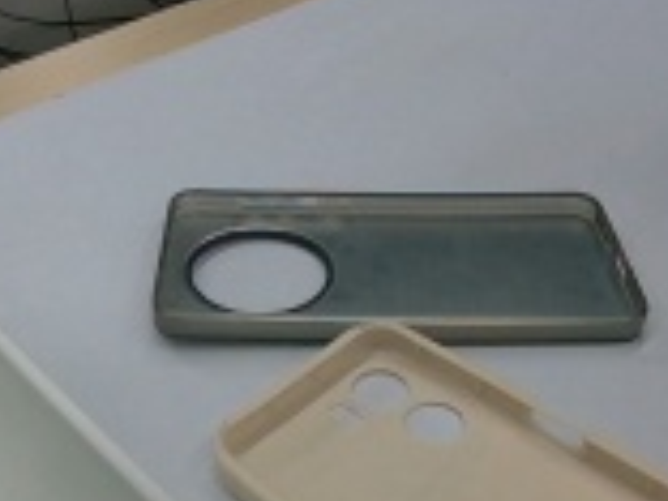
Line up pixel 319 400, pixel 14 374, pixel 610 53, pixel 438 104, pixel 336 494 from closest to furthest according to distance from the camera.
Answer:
pixel 14 374
pixel 336 494
pixel 319 400
pixel 438 104
pixel 610 53

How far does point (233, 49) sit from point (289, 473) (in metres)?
0.306

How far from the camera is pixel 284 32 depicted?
1.752ft

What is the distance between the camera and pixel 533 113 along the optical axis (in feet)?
1.487

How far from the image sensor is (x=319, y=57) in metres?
0.506

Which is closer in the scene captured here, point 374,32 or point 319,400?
point 319,400

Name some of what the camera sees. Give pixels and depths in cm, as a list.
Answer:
- grey translucent phone case (396, 267): 34.4 cm

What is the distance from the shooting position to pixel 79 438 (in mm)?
149

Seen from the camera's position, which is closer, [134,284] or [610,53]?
[134,284]

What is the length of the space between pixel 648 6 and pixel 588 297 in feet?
0.916

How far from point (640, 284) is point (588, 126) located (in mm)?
125

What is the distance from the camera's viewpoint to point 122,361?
0.994 feet

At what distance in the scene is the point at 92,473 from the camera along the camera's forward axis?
15.3cm

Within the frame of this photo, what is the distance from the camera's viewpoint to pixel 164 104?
18.09 inches

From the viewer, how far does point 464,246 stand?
14.10 inches

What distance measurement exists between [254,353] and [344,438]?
0.163ft

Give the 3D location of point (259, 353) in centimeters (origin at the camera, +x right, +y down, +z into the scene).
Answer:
(-2.5, 3.5, 30.9)

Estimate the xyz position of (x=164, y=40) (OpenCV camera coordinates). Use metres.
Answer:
(-0.104, -0.126, 0.573)
